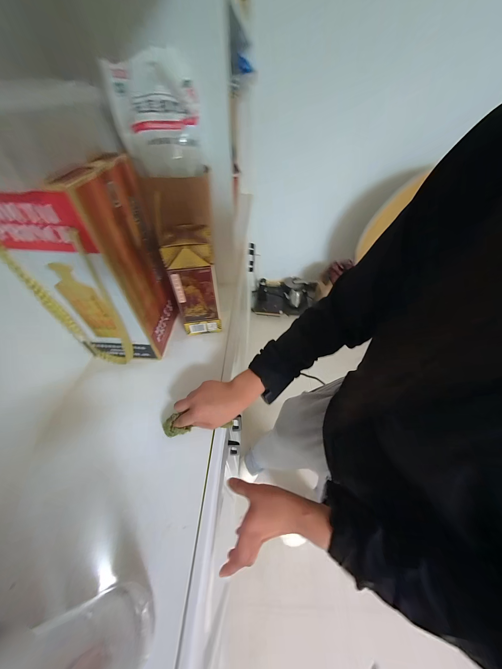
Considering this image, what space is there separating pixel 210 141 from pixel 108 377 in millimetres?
798

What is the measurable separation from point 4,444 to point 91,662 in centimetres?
30.7

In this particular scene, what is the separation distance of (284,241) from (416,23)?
115.7 centimetres

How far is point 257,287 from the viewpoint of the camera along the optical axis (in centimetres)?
187.5

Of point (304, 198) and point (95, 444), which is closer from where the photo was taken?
point (95, 444)

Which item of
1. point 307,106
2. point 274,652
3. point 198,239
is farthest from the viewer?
point 307,106

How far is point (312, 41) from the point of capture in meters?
0.772

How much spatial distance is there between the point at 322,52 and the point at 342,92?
30.6 centimetres

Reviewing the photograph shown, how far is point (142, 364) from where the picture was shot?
45.6 centimetres

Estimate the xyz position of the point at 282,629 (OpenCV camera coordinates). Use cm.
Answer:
(11.8, 108.3, 78.9)

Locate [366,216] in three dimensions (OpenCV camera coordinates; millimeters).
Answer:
(777, -794, 1446)

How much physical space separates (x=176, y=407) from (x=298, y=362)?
0.228 metres

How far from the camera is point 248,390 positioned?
36.6 cm

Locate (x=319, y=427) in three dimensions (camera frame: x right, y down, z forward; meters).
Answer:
(0.132, 0.180, 0.417)

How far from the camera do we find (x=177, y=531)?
0.967 ft

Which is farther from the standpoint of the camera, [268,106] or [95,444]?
[268,106]

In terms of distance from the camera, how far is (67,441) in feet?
1.204

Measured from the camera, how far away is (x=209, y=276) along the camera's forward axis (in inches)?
16.06

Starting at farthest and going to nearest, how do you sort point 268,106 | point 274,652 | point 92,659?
1. point 268,106
2. point 274,652
3. point 92,659

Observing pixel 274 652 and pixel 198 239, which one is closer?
pixel 198 239

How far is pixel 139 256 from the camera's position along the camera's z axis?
37.7cm

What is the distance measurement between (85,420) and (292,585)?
1.109m

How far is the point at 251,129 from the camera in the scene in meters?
1.007
